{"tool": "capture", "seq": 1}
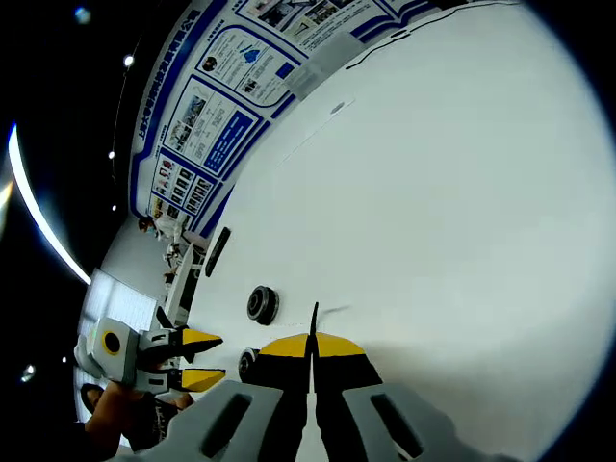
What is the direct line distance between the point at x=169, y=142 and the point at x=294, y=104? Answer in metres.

approximately 1.7 m

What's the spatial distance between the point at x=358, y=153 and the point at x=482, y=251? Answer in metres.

approximately 0.2 m

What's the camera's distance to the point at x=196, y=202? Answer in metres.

approximately 2.8 m

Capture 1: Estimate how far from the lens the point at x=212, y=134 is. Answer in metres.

approximately 2.0 m

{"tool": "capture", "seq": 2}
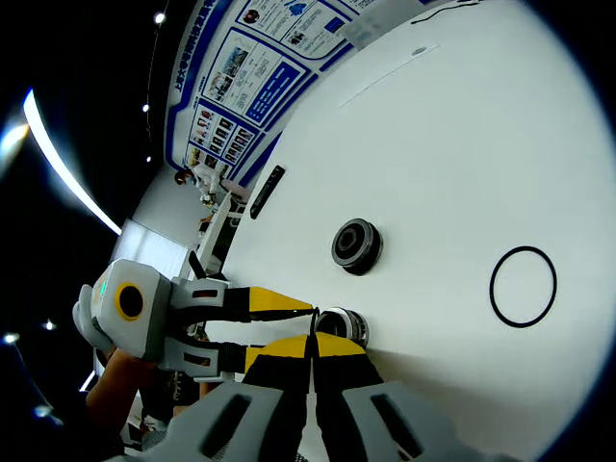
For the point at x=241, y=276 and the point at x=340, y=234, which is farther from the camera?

the point at x=241, y=276

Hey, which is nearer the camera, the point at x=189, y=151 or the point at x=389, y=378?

the point at x=389, y=378

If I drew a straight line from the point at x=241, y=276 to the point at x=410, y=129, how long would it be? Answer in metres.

approximately 0.4 m

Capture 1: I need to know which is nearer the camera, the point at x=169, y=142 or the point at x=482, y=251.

the point at x=482, y=251

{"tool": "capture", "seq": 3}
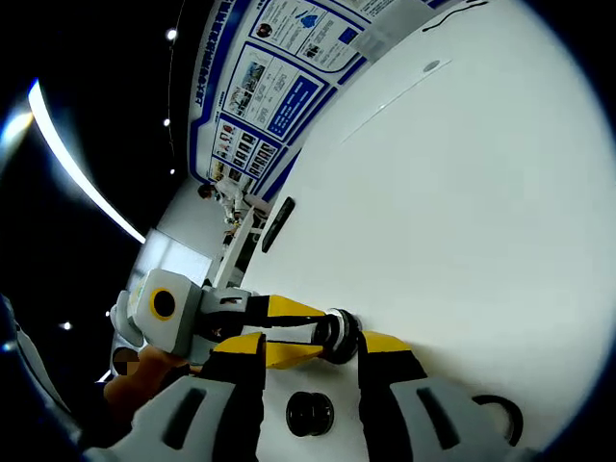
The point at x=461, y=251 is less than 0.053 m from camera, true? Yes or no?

no

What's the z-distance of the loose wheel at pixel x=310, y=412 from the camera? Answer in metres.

approximately 0.1 m

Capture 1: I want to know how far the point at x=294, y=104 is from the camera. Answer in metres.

approximately 1.8 m

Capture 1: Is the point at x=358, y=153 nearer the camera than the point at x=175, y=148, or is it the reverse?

the point at x=358, y=153

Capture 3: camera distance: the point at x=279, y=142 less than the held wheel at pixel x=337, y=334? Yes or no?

no

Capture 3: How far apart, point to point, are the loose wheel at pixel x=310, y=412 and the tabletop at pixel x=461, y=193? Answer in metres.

approximately 0.2 m

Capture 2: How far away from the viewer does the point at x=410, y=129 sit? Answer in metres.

approximately 0.2 m

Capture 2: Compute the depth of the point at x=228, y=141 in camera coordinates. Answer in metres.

approximately 2.6 m

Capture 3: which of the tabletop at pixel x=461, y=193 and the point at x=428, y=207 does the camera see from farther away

the point at x=428, y=207

